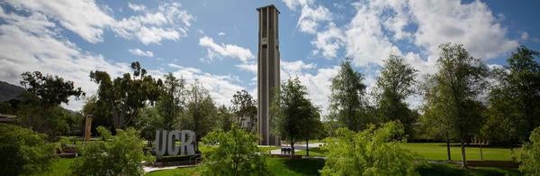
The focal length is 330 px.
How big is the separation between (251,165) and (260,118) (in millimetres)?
45718

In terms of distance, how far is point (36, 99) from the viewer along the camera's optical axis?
54.6 metres

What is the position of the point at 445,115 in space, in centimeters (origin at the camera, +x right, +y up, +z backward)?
(1420, -226, -2694)

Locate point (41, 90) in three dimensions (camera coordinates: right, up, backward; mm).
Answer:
(-40645, -481, -59156)

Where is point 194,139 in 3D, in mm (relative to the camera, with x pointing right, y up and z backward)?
(-7999, -5460, -35344)

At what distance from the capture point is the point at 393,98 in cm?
3069

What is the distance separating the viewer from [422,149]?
1732 inches

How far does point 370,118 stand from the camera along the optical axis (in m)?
33.4

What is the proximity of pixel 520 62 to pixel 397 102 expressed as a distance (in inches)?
381

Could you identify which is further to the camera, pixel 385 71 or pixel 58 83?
pixel 58 83

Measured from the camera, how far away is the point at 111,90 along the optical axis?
5797 cm

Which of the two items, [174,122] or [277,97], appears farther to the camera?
[174,122]

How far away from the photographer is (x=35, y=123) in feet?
149

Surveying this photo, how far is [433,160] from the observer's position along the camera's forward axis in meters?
29.3

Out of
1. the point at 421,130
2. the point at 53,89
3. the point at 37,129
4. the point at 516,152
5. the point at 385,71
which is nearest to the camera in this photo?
the point at 516,152

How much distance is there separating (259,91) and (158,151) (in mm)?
29126

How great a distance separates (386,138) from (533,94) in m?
17.7

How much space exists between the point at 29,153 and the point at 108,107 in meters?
51.8

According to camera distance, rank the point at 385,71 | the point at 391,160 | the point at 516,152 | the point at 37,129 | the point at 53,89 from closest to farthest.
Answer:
the point at 391,160, the point at 516,152, the point at 385,71, the point at 37,129, the point at 53,89

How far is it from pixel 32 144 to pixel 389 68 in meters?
28.2

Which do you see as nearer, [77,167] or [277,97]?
[77,167]

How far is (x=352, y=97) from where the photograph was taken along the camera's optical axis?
33844 mm

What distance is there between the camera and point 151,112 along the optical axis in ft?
163
